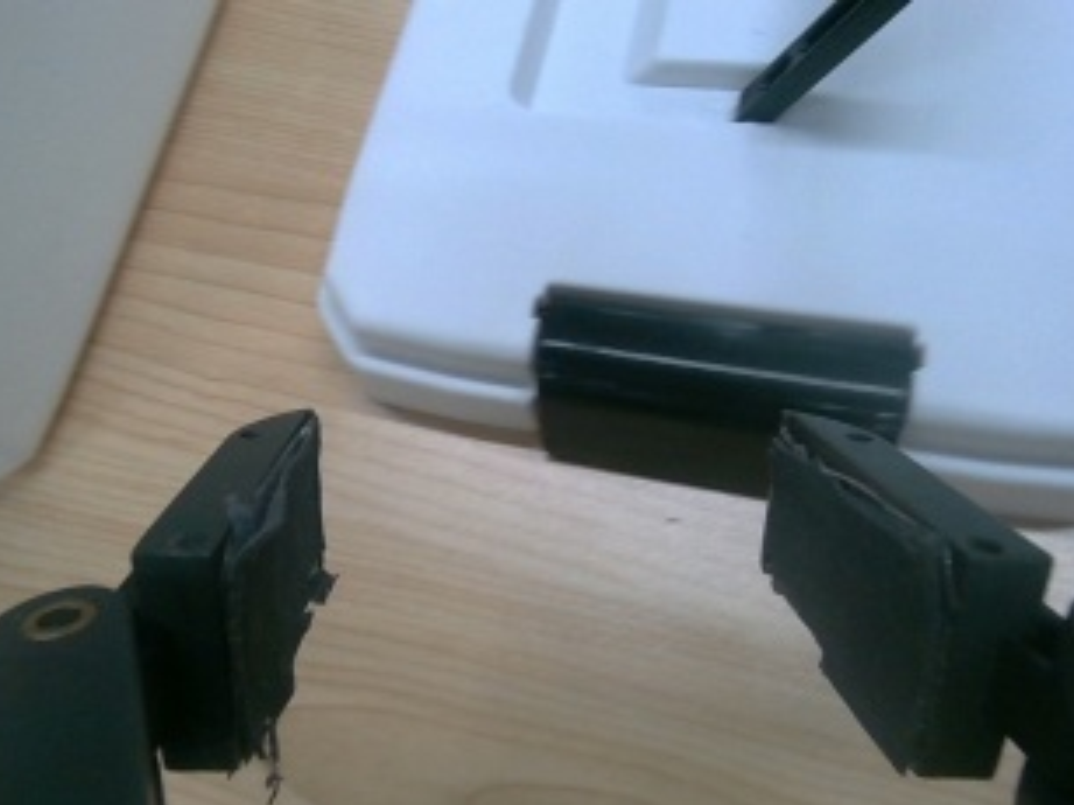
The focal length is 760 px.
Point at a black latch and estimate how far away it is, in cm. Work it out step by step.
Position in the image: (725, 362)
Edges: (535, 376), (903, 421)
Size in pixels = √((903 − 535)² + (421 − 376)²) = 371 px
Real size ≈ 6.7 cm
Distance = focal length × real size / size in pixels = 760 × 6.7 / 371 = 13.7 cm
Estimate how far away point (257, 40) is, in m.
0.239
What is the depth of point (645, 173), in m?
0.160
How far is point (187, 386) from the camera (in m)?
0.199
